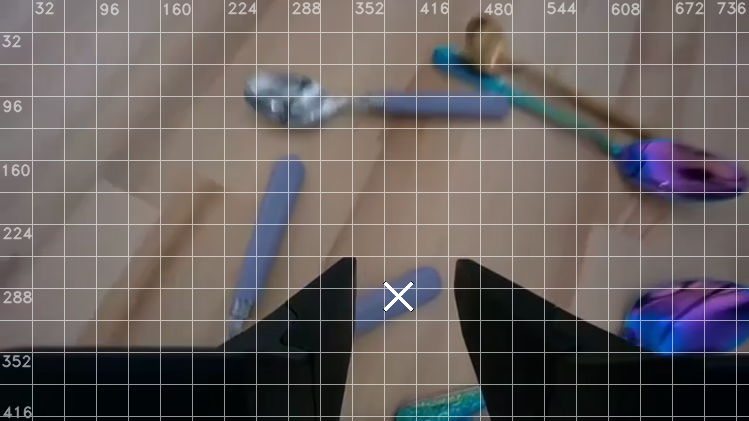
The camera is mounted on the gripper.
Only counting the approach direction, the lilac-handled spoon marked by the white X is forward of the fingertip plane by 8.1 cm.
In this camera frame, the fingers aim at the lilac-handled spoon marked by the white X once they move down.
